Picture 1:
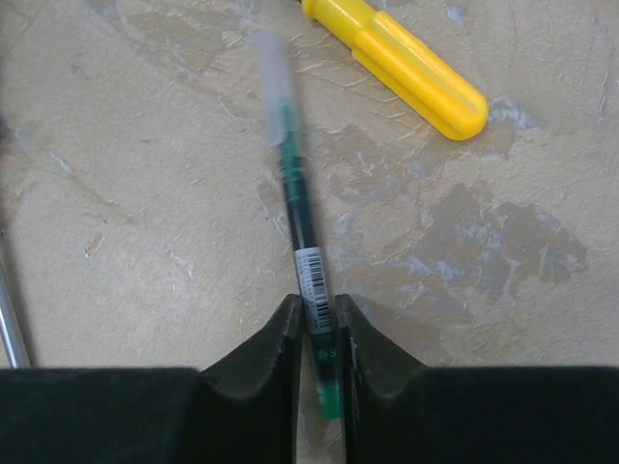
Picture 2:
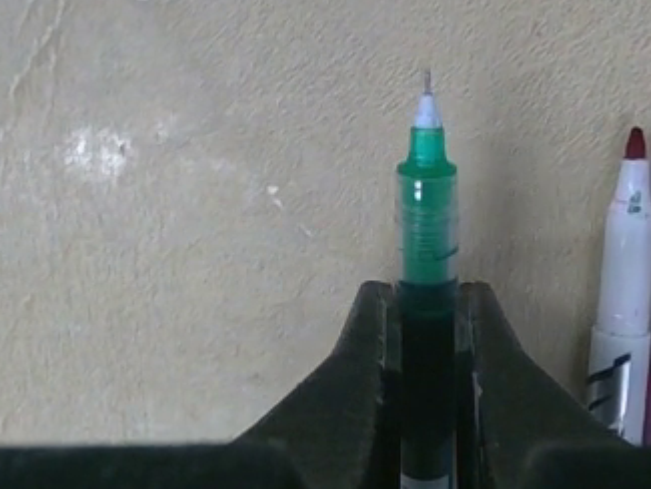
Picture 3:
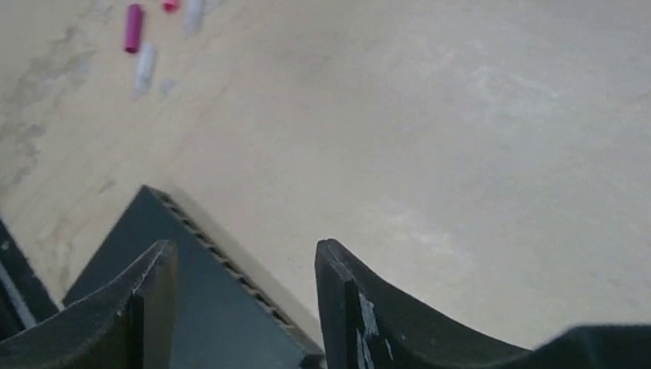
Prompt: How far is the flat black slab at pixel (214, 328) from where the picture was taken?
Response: Roughly 0.295m

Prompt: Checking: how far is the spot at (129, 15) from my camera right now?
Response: Roughly 0.427m

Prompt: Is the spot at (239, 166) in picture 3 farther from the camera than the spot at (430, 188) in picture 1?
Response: Yes

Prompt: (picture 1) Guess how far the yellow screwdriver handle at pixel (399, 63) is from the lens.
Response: Roughly 0.149m

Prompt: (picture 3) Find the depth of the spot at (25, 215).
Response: Roughly 0.429m

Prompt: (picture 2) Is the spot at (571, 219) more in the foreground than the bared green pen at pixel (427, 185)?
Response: No

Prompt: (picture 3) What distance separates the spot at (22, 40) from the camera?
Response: Roughly 0.507m

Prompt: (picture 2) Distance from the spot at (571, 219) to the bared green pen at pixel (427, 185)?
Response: Roughly 0.036m

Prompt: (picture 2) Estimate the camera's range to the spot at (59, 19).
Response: Roughly 0.160m

